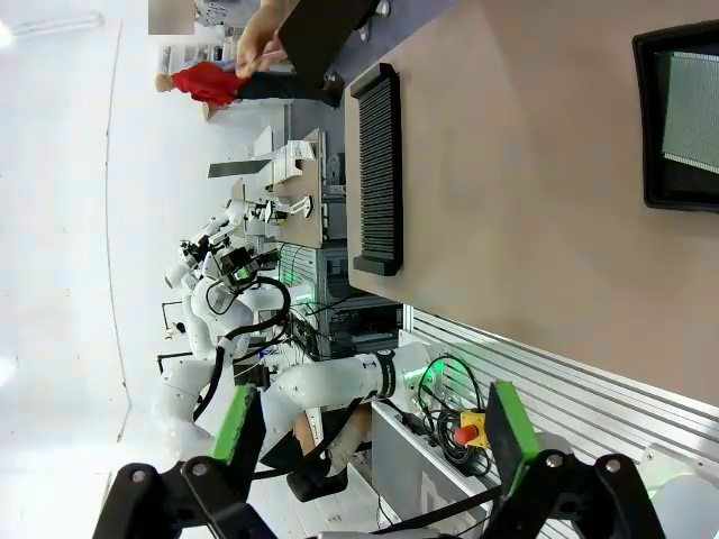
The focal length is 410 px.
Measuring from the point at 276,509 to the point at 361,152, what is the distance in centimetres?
322.9

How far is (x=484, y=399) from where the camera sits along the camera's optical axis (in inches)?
34.67

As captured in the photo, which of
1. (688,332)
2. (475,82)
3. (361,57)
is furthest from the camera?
(361,57)

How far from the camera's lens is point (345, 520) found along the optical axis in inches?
116.97

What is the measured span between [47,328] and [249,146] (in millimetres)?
3505

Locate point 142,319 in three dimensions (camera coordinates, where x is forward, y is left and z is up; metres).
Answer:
(4.543, 2.745, -0.532)

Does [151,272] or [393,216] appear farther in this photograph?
[151,272]

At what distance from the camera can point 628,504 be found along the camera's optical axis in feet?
0.24

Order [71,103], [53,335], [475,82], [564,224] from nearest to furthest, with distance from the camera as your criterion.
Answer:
[564,224] → [475,82] → [71,103] → [53,335]

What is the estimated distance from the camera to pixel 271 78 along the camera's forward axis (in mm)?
3251

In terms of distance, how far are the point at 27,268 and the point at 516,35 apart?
539.3 cm

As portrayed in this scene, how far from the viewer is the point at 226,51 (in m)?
4.16

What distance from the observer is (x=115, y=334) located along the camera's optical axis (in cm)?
439.8

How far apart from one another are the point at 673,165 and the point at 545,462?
0.39 meters

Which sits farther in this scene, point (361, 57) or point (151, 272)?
point (151, 272)

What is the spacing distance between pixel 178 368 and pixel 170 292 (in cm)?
417.0

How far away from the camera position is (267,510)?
10.006ft

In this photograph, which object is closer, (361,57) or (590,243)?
(590,243)

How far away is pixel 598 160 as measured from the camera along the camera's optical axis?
0.42 m

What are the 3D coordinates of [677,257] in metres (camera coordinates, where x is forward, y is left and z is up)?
(0.331, -0.332, 0.020)

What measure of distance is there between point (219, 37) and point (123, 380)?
14.733 feet

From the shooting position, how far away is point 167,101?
4173 mm

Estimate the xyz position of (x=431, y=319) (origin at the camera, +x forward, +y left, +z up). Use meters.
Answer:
(1.081, -0.192, -0.115)
